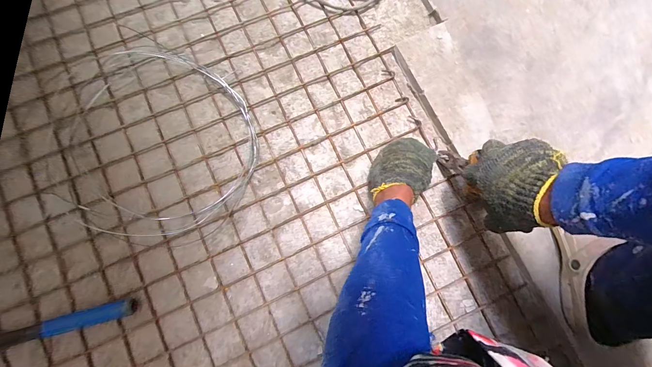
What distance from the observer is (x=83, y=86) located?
525mm

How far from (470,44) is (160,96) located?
2.020 feet

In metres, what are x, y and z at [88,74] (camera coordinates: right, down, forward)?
(-0.425, -0.195, 0.530)

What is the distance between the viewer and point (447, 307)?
1.673 ft

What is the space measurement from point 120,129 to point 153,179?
0.355ft

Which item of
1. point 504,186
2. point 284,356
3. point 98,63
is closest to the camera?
point 504,186

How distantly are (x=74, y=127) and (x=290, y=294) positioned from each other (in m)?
0.46

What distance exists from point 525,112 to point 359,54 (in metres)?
0.33

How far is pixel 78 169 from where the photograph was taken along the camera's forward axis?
1.641ft

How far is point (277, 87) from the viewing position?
56.9 centimetres

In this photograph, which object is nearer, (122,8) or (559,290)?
(559,290)

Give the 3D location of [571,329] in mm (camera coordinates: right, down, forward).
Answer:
(399, 238, 481)

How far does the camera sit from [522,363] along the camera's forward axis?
19.3 cm

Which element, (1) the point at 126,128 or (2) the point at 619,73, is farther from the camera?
(2) the point at 619,73

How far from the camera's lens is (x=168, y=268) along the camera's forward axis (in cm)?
49.6

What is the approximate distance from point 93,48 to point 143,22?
0.333 ft

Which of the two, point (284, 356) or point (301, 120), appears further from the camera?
point (301, 120)

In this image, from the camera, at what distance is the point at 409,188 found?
1.371ft

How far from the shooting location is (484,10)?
59.0cm

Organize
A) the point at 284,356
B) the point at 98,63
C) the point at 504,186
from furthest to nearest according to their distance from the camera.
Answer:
the point at 98,63
the point at 284,356
the point at 504,186

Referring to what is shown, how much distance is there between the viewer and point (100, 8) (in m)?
0.58

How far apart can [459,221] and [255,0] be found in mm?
590

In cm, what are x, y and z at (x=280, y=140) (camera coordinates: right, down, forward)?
(-8.4, -8.0, 54.7)
